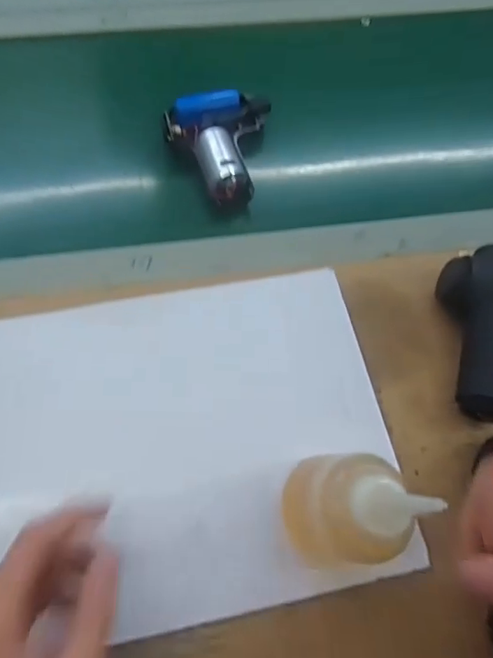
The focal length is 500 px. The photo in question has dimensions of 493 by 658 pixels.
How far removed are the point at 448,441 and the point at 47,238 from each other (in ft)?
2.674

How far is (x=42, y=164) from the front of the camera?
3.217 feet

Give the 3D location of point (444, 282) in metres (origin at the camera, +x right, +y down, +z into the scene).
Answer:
(0.171, -0.045, 0.447)

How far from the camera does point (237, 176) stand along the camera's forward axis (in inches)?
18.31

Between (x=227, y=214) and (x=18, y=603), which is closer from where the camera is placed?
(x=18, y=603)

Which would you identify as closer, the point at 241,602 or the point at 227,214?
the point at 241,602

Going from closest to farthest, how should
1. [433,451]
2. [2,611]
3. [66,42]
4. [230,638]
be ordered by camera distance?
[2,611], [230,638], [433,451], [66,42]

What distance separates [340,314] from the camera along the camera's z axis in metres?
0.441

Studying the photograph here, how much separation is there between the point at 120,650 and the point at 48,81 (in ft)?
3.013

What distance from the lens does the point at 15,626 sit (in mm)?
280

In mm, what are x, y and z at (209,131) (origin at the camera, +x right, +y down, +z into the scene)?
(-37, -198, 470)

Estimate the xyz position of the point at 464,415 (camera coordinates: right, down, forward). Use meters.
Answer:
(0.168, 0.062, 0.418)

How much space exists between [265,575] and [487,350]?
0.775 ft

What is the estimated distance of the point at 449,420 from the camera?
16.59 inches

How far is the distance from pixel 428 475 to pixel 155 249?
0.935 ft

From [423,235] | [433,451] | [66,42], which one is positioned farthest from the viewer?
[66,42]

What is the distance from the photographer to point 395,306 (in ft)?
1.486

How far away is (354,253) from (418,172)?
0.525 feet

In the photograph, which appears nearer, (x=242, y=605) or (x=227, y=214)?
(x=242, y=605)

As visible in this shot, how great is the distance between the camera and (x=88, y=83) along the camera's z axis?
91.0 centimetres

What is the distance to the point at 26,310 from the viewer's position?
1.385 ft

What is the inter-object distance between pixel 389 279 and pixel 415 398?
10.6cm

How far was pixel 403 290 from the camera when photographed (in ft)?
1.508
